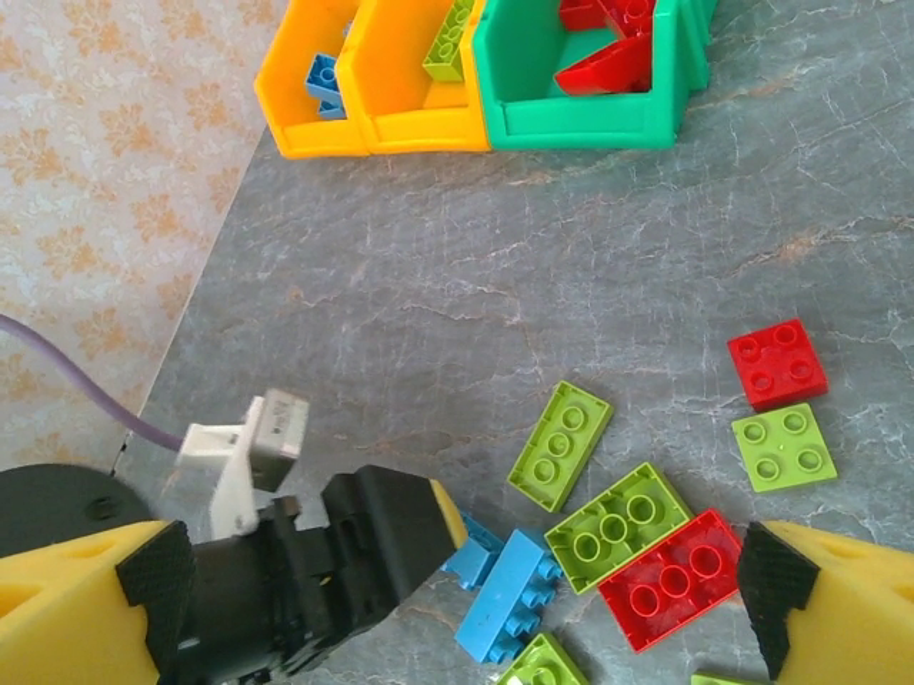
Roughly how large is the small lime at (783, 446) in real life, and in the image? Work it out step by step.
Physical size ≈ 3.2 cm
Opposite edges: (773, 411), (795, 486)
Apparent size = √((795 - 773)² + (486 - 411)²) = 78 px
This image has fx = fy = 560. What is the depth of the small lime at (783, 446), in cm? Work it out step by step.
Depth = focal length · physical size / apparent size = 560 · 3.2 / 78 = 23.0 cm
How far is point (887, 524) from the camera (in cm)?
22.3
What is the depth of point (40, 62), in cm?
52.1
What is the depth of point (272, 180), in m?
0.57
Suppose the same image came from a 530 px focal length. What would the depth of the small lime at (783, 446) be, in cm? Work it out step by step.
Depth = focal length · physical size / apparent size = 530 · 3.2 / 78 = 21.7 cm
